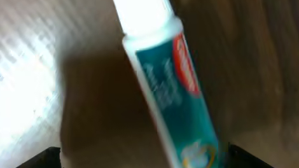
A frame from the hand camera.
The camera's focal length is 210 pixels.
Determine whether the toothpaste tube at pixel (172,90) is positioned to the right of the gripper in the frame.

Yep.

